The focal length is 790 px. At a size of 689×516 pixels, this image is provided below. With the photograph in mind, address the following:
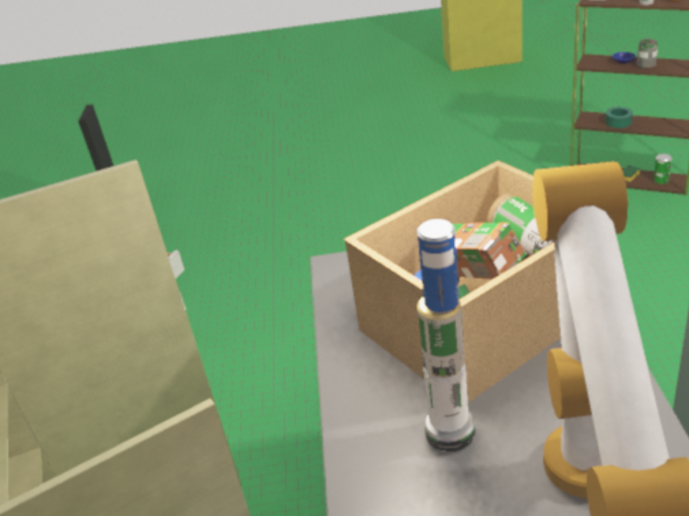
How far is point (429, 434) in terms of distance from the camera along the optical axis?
1.29m

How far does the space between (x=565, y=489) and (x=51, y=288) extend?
1.21 meters

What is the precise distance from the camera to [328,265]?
5.853 ft

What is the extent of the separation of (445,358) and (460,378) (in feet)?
0.18

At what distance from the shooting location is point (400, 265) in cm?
155.7

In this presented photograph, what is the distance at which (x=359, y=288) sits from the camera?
1496 millimetres

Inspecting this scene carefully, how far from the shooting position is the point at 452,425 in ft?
4.15

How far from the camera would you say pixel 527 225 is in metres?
1.46

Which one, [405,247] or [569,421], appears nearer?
[569,421]

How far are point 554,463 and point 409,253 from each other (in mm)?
528

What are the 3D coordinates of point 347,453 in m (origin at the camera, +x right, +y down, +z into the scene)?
(0.006, 0.329, 1.319)

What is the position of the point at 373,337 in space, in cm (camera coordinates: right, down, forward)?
(5.7, 15.7, 154.2)

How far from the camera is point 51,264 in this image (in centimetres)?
179.0

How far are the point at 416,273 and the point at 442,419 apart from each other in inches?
14.44

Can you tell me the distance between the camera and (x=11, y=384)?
1.89 metres

